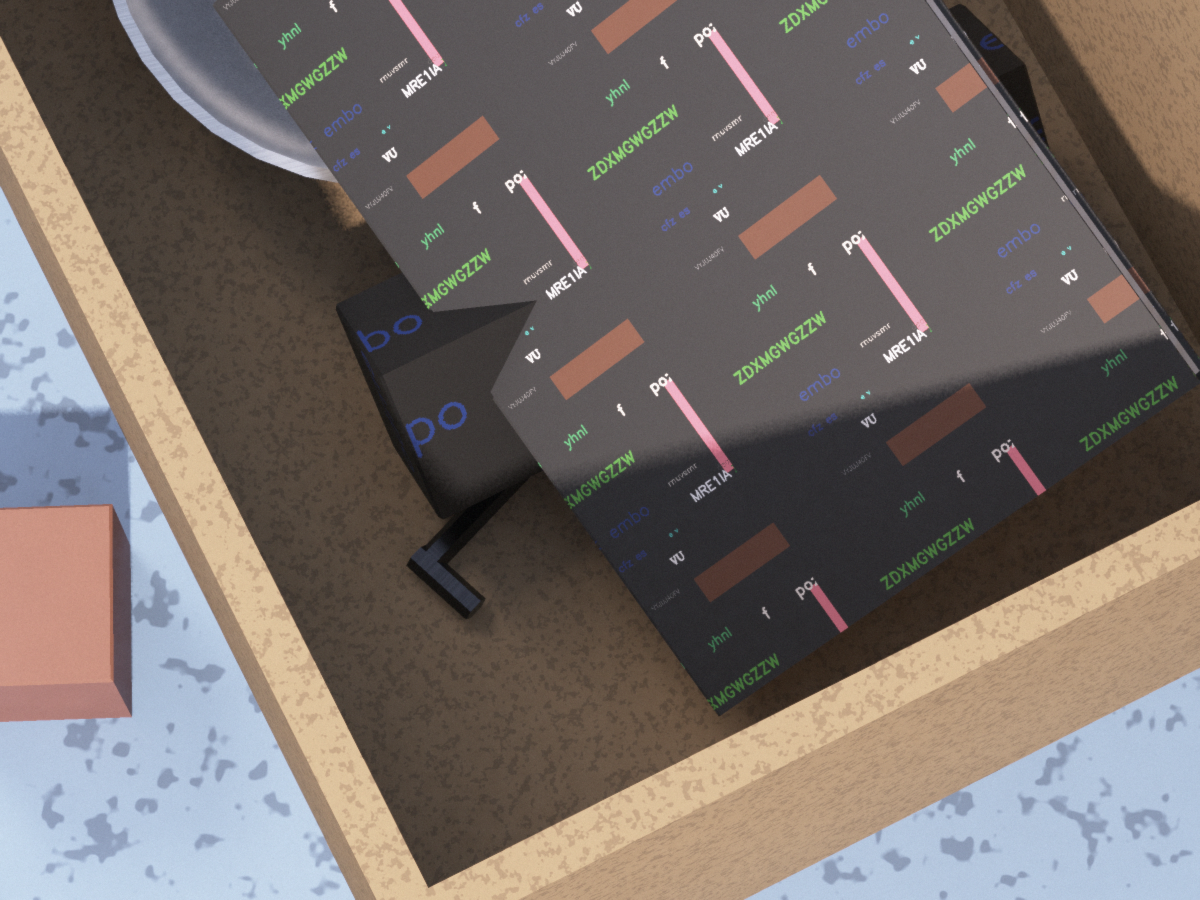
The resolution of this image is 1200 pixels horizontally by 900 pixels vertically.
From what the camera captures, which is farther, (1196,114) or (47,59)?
(47,59)

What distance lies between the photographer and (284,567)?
40.41 inches

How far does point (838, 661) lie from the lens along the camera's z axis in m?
1.021

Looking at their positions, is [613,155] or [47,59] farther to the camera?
[47,59]

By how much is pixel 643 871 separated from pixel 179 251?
0.797 ft

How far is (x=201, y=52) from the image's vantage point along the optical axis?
1.040m

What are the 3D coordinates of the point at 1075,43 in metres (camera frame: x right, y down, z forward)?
(0.117, -0.100, 1.022)

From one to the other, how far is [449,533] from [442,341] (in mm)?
61

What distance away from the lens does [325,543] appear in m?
1.028

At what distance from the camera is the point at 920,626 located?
1.023m

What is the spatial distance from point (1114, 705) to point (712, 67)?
0.187m

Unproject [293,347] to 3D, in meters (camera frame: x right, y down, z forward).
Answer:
(-0.077, -0.026, 1.041)

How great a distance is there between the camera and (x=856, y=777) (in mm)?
910

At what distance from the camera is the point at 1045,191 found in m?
0.939

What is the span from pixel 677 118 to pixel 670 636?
0.405ft

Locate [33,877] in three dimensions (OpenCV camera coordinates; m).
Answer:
(-0.137, 0.104, 1.009)

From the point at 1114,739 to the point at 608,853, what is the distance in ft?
0.717

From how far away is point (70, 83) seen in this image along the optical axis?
1.059 meters

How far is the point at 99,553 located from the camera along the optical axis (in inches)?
38.81

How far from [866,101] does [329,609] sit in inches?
7.46
